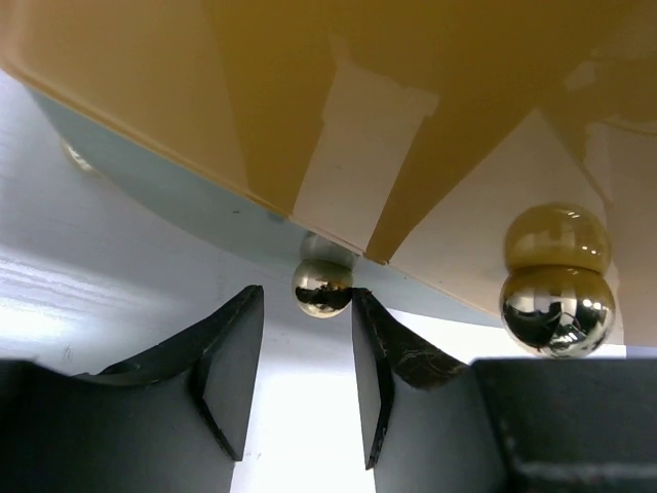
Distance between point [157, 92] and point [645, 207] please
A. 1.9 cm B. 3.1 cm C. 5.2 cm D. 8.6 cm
D
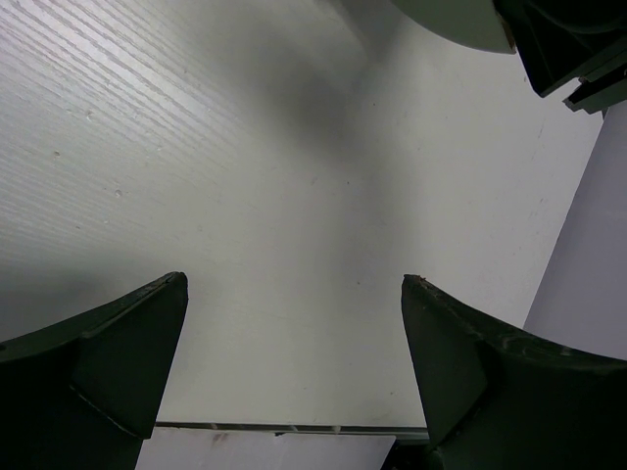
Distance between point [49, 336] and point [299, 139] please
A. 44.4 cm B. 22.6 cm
B
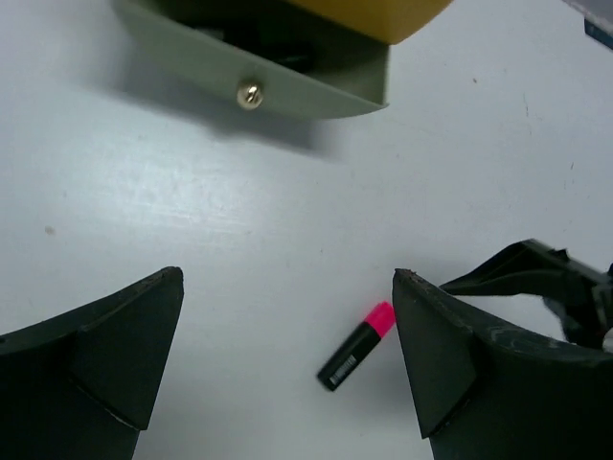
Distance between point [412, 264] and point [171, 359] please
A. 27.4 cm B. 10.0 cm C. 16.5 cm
A
